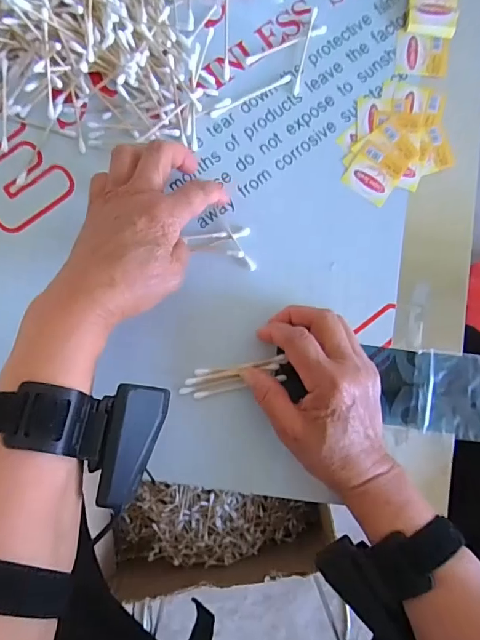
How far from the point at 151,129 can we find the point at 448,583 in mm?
379

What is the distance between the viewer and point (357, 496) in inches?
11.73

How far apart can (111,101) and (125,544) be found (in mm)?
667

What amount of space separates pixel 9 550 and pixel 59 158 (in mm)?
285

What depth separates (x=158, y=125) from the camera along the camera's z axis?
364 mm

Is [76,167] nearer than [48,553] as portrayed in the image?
No

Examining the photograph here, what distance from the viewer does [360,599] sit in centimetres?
31.1

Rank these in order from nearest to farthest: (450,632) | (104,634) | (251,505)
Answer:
(450,632) → (104,634) → (251,505)

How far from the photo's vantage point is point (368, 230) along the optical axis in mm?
369

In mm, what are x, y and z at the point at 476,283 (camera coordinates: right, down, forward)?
(403, -62, 770)

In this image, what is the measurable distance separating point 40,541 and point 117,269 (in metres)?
0.15

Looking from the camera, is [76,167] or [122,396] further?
[76,167]

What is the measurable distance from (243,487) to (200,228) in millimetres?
240

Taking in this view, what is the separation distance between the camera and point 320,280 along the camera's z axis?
0.36m

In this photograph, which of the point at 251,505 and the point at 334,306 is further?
the point at 251,505

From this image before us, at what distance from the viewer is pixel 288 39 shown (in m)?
0.38

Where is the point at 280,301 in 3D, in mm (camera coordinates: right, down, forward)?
(33, -15, 363)

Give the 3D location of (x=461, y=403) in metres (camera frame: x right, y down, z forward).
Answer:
(0.174, 0.065, 0.355)

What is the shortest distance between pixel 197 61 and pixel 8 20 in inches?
5.50

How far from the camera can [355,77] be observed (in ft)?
1.24

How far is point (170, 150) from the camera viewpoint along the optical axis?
0.32 metres

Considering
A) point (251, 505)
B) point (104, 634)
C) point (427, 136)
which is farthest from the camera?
point (251, 505)

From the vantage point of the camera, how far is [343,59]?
38.0 cm
